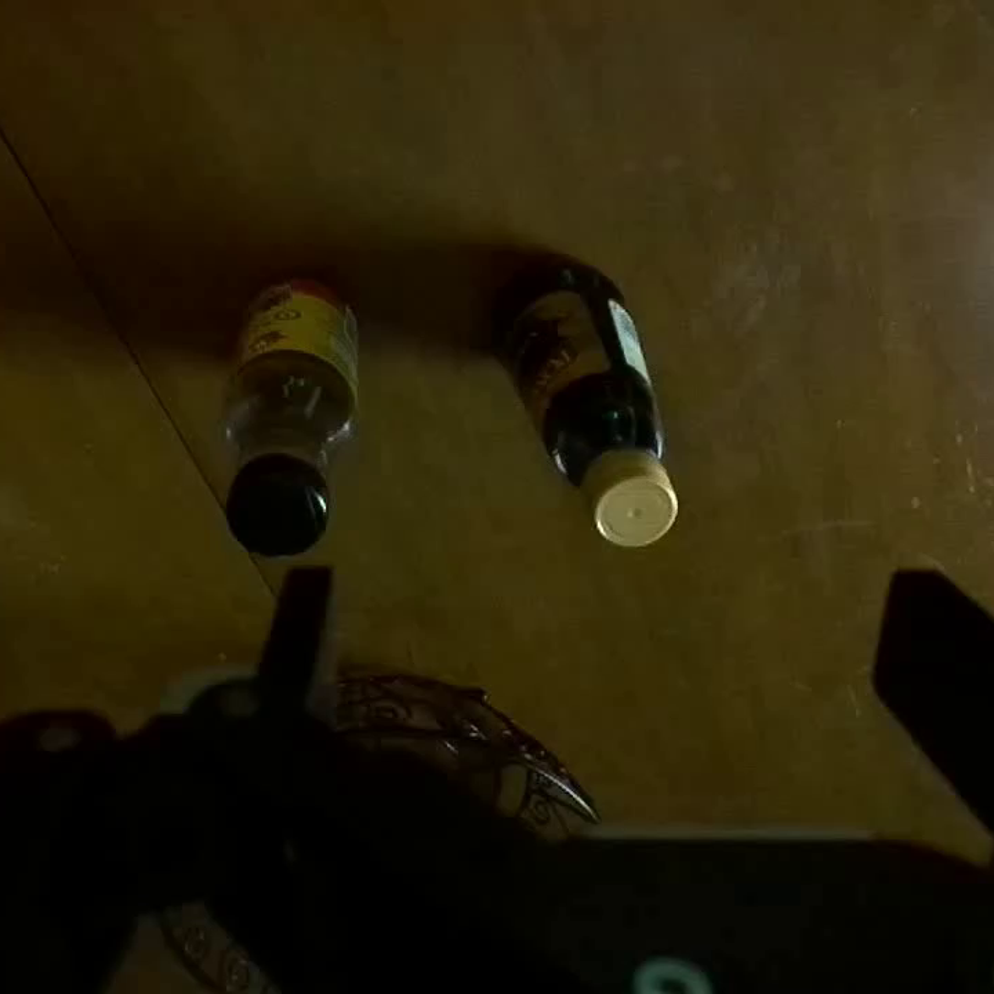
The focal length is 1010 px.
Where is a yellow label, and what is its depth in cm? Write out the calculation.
Location: (301, 322)
Endpoints: (249, 317), (357, 341)
Span in pixels = sqrt((357 - 249)^2 + (341 - 317)^2) = 111 px
Physical span: about 5.7 cm
Depth = focal length * physical span / span in pixels = 1010 * 5.7 / 111 = 51.9 cm
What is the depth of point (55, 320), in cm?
56.3
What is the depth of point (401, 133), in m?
0.514
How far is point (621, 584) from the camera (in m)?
0.670
